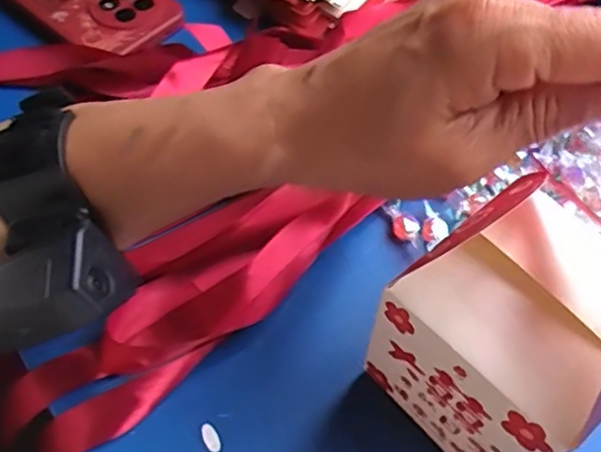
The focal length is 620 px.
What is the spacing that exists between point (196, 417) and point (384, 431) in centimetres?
8.6

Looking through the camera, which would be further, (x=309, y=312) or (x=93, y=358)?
(x=309, y=312)

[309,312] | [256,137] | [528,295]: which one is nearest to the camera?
[256,137]

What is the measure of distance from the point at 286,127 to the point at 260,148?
11 millimetres

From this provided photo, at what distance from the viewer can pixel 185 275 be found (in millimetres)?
320

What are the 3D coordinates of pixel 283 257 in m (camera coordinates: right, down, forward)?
(-0.009, 0.016, 0.329)

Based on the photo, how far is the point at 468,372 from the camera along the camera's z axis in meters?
0.219

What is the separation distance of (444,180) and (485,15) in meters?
0.049

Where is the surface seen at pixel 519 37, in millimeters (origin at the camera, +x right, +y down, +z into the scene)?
(58, -50, 165)

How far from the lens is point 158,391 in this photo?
10.95 inches

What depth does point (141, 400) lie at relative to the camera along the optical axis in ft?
0.898

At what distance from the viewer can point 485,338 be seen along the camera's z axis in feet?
0.722

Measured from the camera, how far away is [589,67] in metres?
0.167

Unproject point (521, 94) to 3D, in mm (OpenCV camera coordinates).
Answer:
(65, -39, 184)

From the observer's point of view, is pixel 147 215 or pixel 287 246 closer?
pixel 147 215

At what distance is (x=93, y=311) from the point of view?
0.696 ft

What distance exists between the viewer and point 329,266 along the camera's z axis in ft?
1.095

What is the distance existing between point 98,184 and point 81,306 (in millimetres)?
48

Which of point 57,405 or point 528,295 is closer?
point 528,295

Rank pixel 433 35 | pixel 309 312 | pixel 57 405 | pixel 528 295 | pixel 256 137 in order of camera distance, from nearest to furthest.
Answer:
pixel 433 35 < pixel 256 137 < pixel 528 295 < pixel 57 405 < pixel 309 312

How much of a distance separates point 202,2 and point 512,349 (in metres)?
0.349

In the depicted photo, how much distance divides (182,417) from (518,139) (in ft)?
0.622

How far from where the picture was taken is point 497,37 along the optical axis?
166mm
